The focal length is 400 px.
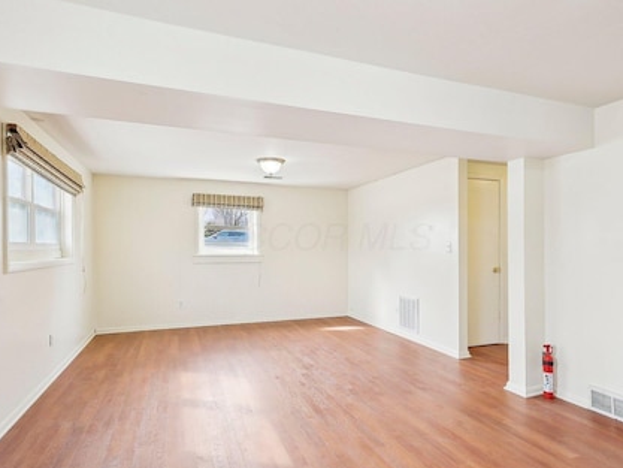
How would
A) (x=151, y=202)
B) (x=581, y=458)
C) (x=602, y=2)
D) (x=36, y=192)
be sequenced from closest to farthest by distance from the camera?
(x=602, y=2), (x=581, y=458), (x=36, y=192), (x=151, y=202)

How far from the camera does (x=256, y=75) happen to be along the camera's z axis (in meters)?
2.06

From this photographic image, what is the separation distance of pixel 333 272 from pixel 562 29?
545 cm

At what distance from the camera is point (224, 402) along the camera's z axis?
3.26 metres

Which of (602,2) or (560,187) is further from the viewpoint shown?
(560,187)

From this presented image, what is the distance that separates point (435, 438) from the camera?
256cm

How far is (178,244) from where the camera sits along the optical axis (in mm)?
6185

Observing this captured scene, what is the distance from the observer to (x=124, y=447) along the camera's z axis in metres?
2.56

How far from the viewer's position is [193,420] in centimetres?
294

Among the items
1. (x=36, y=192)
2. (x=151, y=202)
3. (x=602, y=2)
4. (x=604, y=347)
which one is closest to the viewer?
(x=602, y=2)

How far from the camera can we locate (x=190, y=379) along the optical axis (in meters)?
3.86

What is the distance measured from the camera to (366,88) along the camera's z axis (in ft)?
7.44

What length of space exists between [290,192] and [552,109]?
14.5 feet

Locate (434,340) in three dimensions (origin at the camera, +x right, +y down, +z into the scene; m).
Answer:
(1.49, 1.28, 4.78)

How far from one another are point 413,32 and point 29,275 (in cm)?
324

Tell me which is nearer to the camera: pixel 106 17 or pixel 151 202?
pixel 106 17

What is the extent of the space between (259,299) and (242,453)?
4.13 m

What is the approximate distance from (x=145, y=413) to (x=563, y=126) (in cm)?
371

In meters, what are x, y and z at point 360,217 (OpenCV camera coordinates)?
(0.83, -0.27, 6.61)

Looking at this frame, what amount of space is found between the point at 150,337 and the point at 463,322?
407 cm

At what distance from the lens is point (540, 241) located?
3.30m

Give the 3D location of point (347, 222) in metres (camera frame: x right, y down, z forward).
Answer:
(0.65, -0.21, 7.06)

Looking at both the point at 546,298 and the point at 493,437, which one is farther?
the point at 546,298
